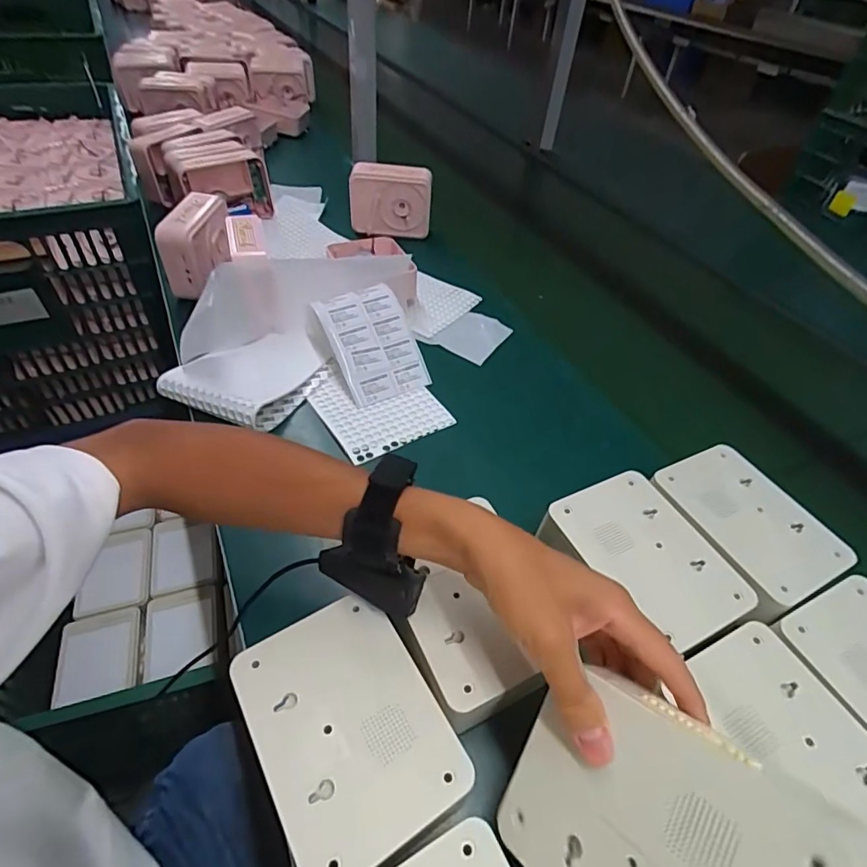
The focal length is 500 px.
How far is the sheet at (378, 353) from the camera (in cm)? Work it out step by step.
Opposite edges: (351, 292), (395, 397)
Actual span ≈ 13.1 cm
Span in pixels = √((395 − 351)² + (397 − 292)²) = 114 px
Distance = focal length × actual span / span in pixels = 500 × 13.1 / 114 = 57.5 cm
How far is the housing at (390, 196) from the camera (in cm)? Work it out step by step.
Opposite edges: (349, 200), (431, 200)
Actual span ≈ 13.2 cm
Span in pixels = 431 − 349 = 82 px
Distance = focal length × actual span / span in pixels = 500 × 13.2 / 82 = 80.5 cm
